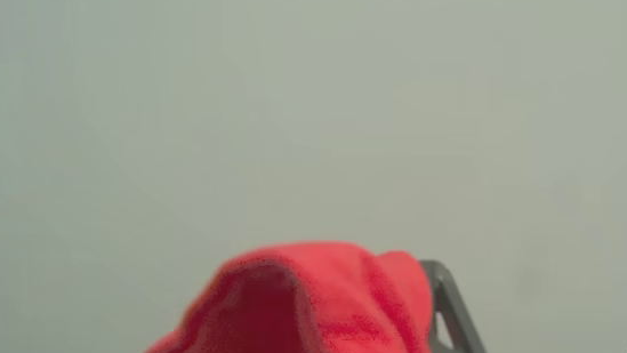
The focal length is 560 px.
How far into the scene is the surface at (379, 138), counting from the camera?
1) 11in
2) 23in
2
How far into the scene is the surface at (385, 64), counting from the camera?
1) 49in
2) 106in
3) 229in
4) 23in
4
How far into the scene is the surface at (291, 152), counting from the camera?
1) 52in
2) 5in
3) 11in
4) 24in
4
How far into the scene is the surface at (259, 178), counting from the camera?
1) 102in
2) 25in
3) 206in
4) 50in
2
